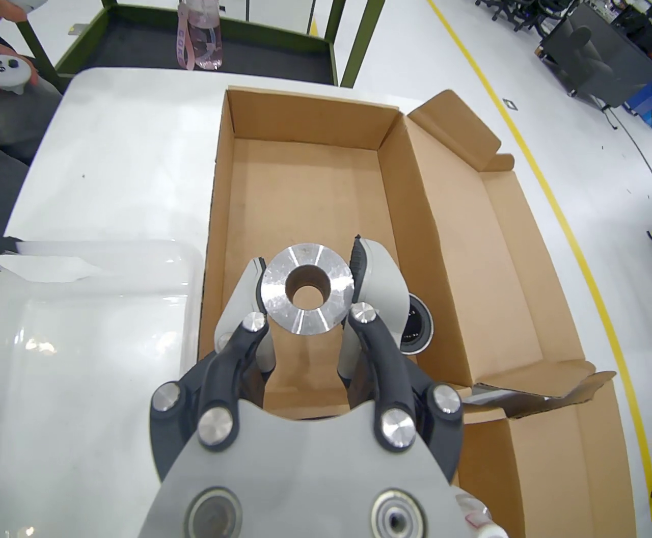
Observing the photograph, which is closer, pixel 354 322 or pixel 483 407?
pixel 354 322

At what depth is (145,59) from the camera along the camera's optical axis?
0.600 meters

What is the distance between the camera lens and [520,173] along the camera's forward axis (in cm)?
146.0

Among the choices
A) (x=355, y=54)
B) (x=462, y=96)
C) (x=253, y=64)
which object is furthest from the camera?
(x=462, y=96)

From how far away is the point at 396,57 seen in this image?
1.703 metres

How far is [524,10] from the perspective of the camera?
265.5cm

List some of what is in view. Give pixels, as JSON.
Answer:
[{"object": "metal ring", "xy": [277, 299]}]

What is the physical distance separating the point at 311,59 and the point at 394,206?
0.689 metres

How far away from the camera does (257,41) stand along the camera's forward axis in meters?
0.691

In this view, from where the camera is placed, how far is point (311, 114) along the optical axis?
11.64 inches

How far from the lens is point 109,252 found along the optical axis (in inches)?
9.45

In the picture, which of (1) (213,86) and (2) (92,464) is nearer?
(2) (92,464)

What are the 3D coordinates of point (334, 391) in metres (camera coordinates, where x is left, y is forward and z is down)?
(-0.015, 0.230, 0.127)

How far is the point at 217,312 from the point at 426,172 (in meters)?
0.263

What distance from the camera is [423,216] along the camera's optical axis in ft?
0.843

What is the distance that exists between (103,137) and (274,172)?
0.219 m

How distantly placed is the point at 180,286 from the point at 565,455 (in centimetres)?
43.8

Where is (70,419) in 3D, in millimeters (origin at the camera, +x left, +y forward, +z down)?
(210, 188, 137)
